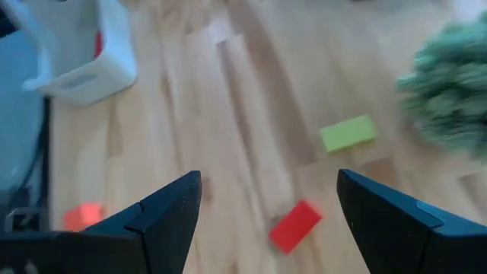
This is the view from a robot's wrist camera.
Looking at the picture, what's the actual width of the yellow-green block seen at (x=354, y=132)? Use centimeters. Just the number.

3.0

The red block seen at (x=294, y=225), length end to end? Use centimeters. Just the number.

5.9

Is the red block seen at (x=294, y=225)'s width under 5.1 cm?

yes

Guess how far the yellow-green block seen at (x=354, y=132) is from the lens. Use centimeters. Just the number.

29.8

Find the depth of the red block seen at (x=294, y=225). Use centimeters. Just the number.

28.2

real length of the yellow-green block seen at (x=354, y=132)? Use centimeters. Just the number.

6.2

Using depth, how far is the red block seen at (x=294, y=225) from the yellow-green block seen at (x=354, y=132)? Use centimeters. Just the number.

13.2

